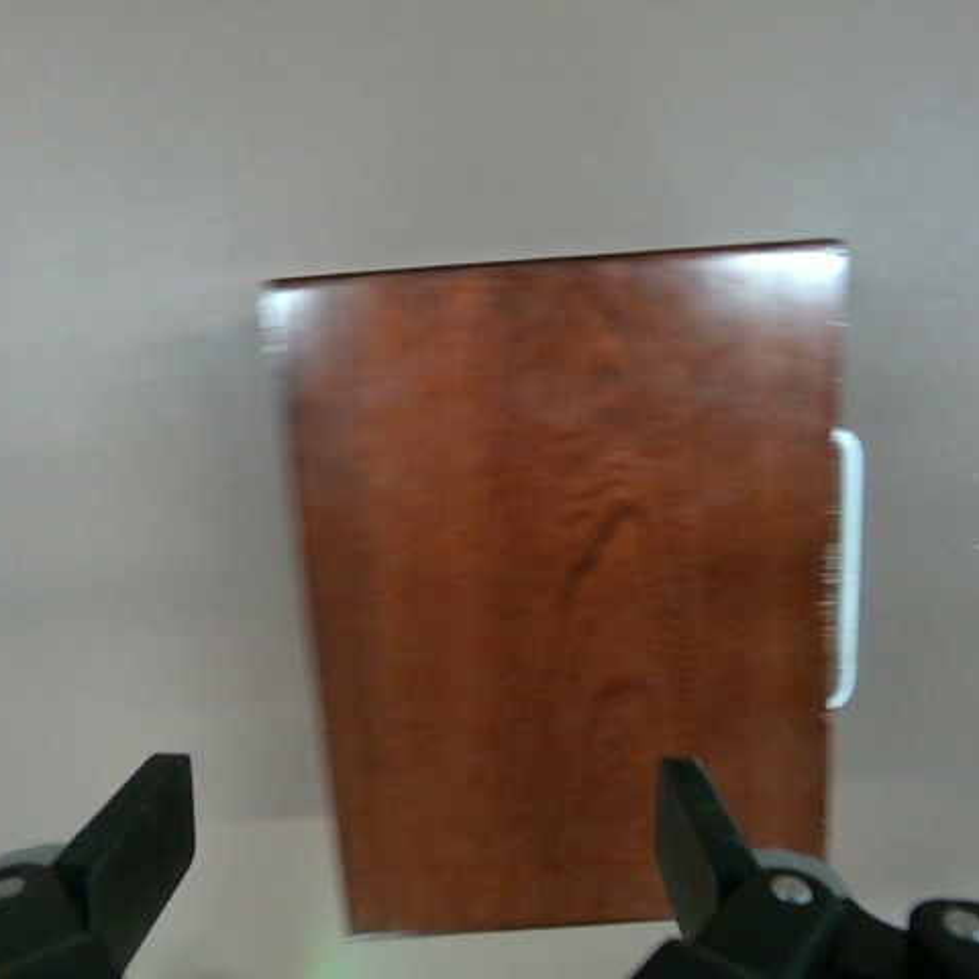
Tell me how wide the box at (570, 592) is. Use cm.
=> 25 centimetres.
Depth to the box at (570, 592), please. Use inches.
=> 15 inches.
